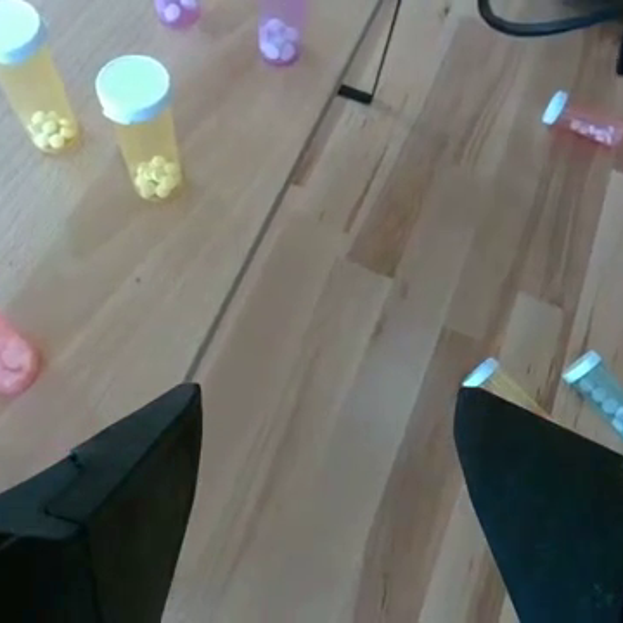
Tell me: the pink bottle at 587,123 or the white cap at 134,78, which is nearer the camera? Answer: the white cap
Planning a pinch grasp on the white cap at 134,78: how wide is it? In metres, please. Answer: 0.027 m
